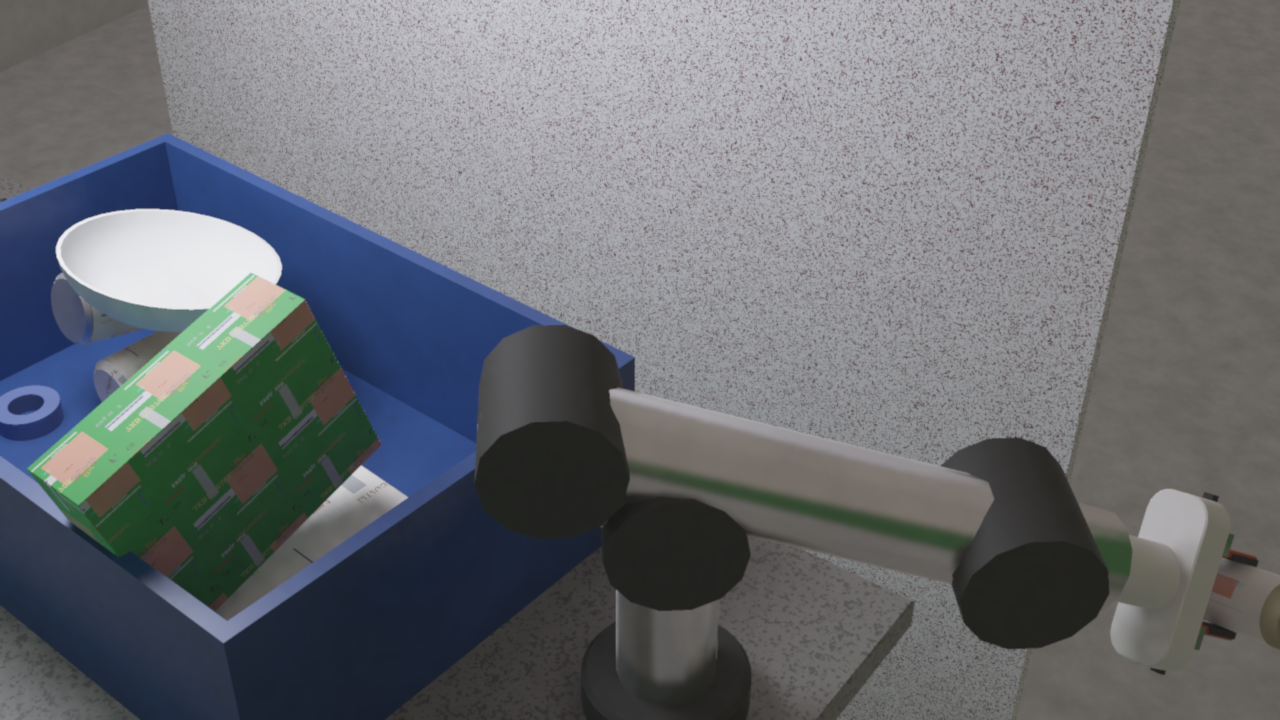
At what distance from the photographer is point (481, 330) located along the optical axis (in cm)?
127.1

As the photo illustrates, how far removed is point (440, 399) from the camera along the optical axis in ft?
4.46

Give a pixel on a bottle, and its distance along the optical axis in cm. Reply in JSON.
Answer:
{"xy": [1246, 602], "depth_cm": 104.4}

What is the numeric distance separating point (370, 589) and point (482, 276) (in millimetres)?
853

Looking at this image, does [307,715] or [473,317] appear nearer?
[307,715]

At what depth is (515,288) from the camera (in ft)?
5.93

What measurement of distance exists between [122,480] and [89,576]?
4.02 inches

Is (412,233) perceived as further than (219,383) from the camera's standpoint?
Yes

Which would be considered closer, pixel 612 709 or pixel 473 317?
pixel 612 709

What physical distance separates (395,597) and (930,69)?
666mm

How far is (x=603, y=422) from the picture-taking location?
2.988 feet

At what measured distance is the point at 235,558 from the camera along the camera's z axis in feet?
3.50

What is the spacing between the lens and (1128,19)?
3.941 feet

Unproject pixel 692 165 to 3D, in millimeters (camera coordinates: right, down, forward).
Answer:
(54, -201, 1548)

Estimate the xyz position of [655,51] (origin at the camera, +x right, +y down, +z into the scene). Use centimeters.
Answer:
(1.6, -31.0, 150.5)

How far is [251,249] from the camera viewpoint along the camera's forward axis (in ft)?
4.47

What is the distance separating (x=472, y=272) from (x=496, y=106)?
244 millimetres

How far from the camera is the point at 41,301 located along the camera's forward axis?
142.7 cm
